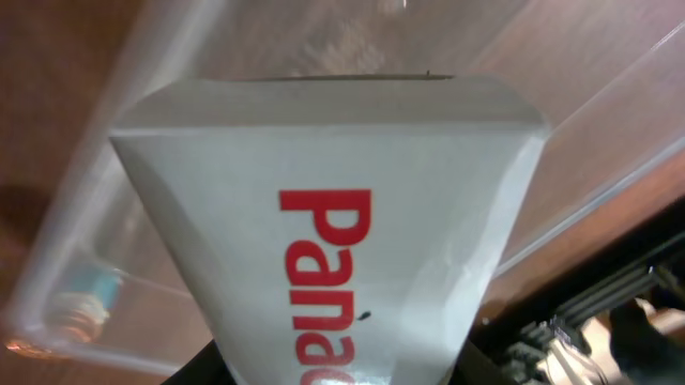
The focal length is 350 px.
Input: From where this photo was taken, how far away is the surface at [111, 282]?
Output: 0.241 metres.
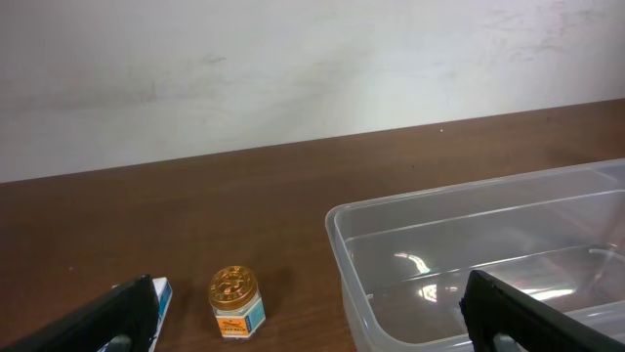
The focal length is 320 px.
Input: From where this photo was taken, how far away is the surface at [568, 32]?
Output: 0.635 metres.
